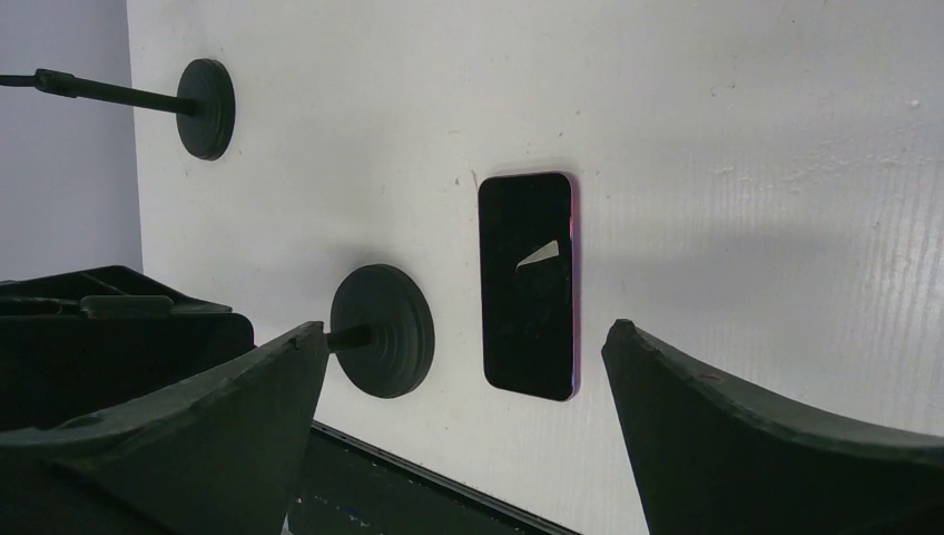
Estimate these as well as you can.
### The phone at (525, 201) - right of the hand or not? (yes/no)
Yes

### How far ahead of the fingertips is the phone, measured along the gripper's pointing direction?
5.9 inches from the fingertips.

